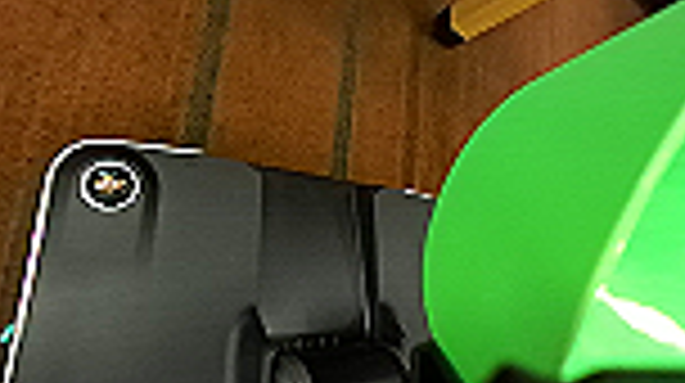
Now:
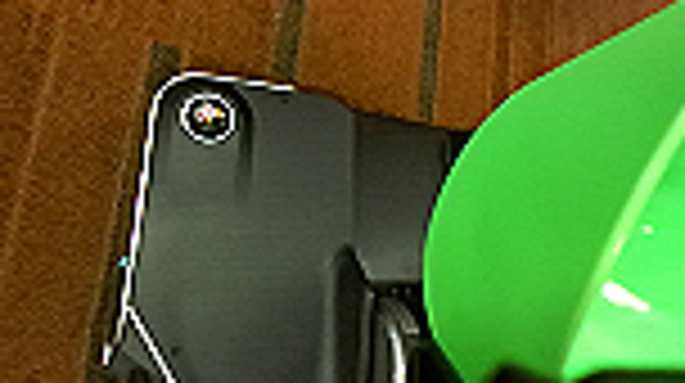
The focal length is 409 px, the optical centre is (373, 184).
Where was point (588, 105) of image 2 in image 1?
on the gripper
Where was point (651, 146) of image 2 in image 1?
on the gripper
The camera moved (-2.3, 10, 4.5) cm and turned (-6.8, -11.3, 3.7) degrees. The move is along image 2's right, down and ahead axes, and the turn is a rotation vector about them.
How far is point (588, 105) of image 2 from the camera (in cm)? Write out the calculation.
Same point in image 1: it moves with the camera, so can't triangulate
Estimated depth ≈ 10.3 cm
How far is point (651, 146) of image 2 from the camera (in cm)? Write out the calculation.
Same point in image 1: it moves with the camera, so can't triangulate
Estimated depth ≈ 8.1 cm
